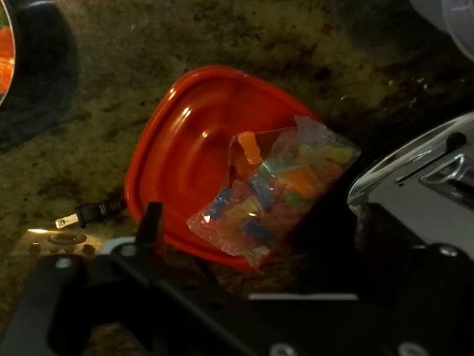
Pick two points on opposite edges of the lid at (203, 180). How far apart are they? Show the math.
Physical span: about 15.3 cm
Endpoints: (174, 246), (252, 76)
Span in the image = sqrt((252 - 174)^2 + (246 - 76)^2) = 187 px
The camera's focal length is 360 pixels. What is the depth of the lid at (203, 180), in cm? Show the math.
Depth = focal length * physical span / span in the image = 360 * 15.3 / 187 = 29.5 cm
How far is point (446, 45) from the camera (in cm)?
29.0
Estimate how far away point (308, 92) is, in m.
0.29
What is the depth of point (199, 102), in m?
0.28
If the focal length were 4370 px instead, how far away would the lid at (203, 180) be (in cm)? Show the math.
Depth = focal length * physical span / span in the image = 4370 * 15.3 / 187 = 357.5 cm
